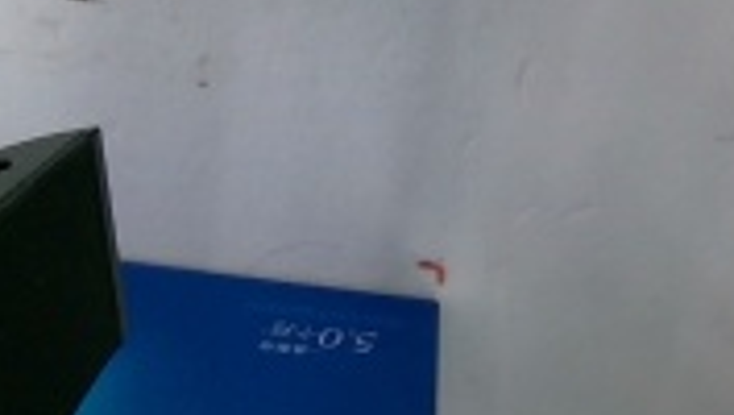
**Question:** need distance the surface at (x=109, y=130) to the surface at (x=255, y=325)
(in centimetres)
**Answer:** 7.4

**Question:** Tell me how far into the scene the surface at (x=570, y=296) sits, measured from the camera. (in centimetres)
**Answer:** 29.5

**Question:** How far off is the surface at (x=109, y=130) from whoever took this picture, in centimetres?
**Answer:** 28.3

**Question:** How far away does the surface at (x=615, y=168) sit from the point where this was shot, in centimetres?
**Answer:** 27.5

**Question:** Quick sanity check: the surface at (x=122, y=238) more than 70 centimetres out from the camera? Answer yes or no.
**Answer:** no

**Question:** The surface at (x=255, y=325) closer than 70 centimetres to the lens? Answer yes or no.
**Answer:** yes

